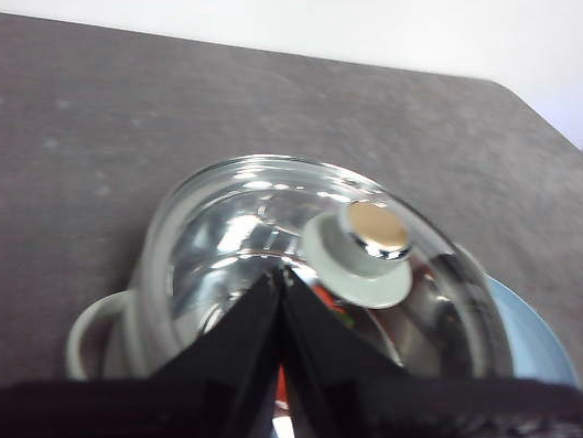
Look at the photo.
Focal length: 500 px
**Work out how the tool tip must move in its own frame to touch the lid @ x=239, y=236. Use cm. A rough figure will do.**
Left 3 cm, down 9 cm and forward 22 cm

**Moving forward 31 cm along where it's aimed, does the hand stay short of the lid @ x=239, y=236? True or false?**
False

